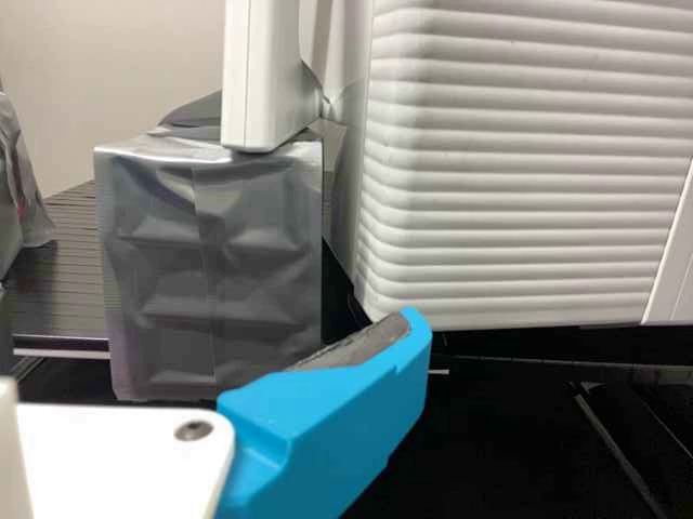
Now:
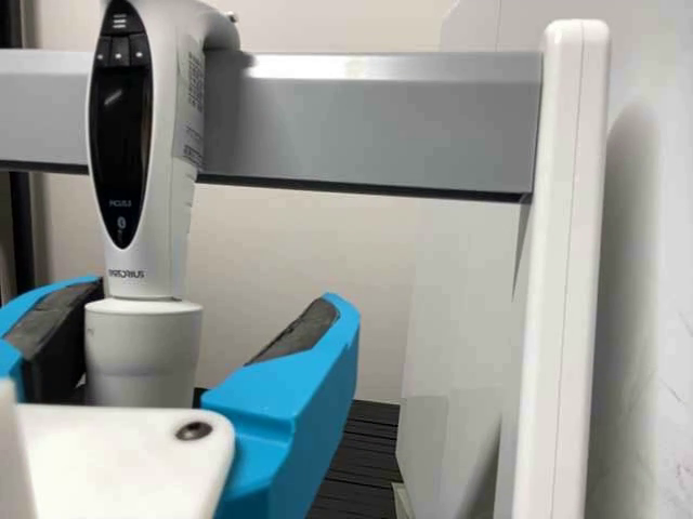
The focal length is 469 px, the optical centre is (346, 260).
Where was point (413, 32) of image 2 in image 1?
out of view
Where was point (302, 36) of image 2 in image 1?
out of view
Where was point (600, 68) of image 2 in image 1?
out of view
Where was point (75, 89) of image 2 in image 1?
out of view
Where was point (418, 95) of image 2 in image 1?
out of view
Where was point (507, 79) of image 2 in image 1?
out of view
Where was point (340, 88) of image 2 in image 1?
out of view
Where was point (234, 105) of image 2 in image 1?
out of view
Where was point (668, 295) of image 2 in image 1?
out of view
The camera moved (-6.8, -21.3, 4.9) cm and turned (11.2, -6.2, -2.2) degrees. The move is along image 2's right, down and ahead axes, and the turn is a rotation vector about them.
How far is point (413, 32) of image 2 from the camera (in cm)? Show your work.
Same point in image 1: out of view, so can't triangulate
Depth ≈ 77.7 cm
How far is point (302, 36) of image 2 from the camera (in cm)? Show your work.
Same point in image 1: out of view, so can't triangulate
Depth ≈ 81.2 cm
